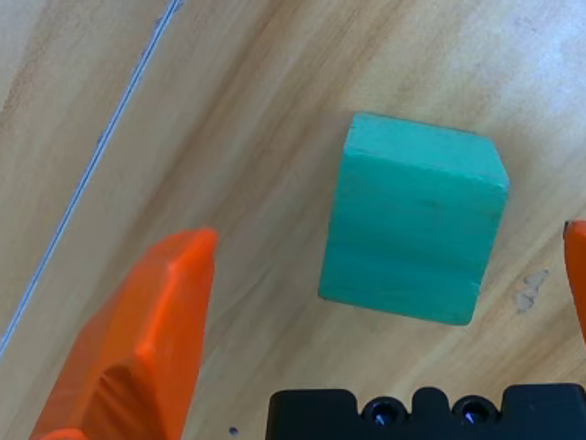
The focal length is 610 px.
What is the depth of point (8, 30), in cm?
17.8
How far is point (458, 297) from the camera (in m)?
0.15
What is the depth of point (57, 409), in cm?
8.6
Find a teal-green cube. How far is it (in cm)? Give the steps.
Position in the image: (420, 203)
Endpoints: (334, 203), (496, 235)
Size in pixels = √((496 - 334)² + (235 - 203)²) = 165 px
Physical size ≈ 4.0 cm
Depth = focal length · physical size / size in pixels = 610 · 4.0 / 165 = 14.8 cm
